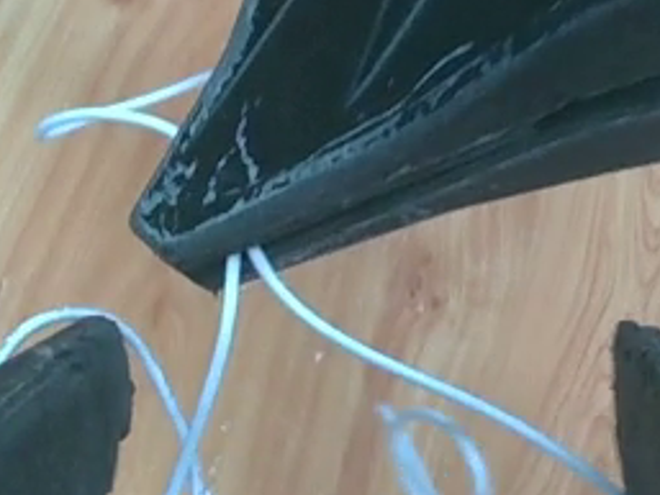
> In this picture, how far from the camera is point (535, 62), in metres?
Point (535, 62) sits about 0.123 metres away.
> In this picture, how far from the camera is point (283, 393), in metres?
Point (283, 393) sits about 0.423 metres away.
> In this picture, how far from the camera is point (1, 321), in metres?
Point (1, 321) sits about 0.386 metres away.
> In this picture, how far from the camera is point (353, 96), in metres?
Point (353, 96) sits about 0.139 metres away.
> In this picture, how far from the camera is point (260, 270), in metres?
Point (260, 270) sits about 0.152 metres away.
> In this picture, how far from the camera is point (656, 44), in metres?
Point (656, 44) sits about 0.119 metres away.
